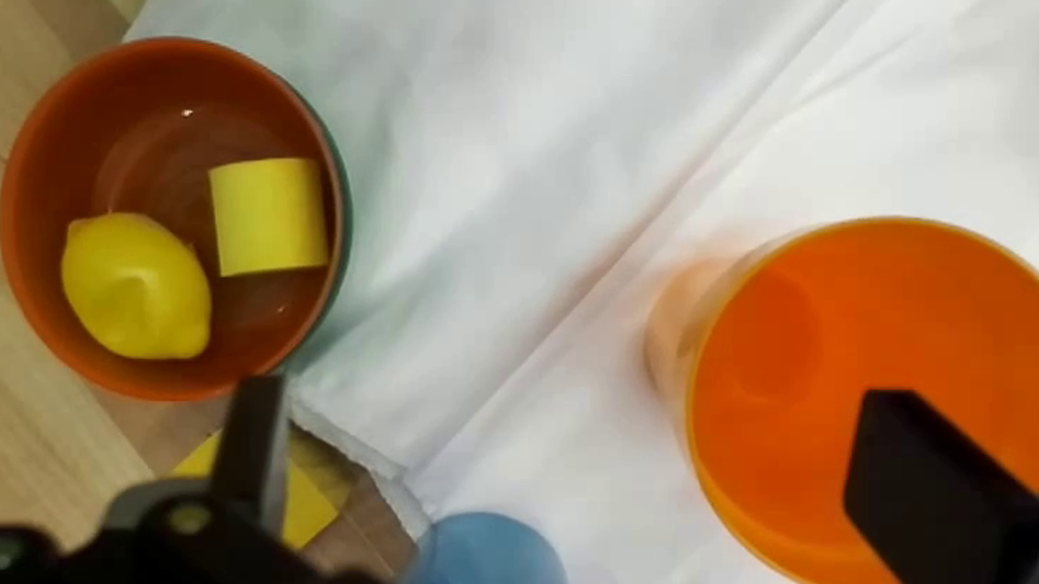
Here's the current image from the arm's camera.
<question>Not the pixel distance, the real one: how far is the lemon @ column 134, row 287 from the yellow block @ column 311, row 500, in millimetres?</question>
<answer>94 mm</answer>
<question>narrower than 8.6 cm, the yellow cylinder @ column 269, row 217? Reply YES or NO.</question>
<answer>YES</answer>
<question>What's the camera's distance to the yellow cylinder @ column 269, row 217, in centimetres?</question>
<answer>33.9 cm</answer>
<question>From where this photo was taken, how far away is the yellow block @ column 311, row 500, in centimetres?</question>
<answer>35.5 cm</answer>
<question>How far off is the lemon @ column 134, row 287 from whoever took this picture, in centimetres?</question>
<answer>34.4 cm</answer>
